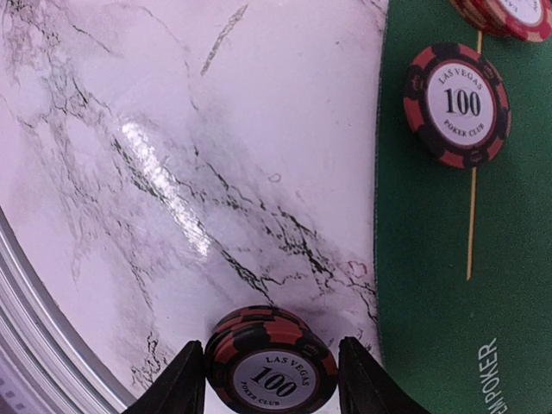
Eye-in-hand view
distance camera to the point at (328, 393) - 3.2 inches
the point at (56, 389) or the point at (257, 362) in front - The point at (257, 362)
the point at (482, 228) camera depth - 3.5 inches
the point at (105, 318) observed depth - 4.0 inches
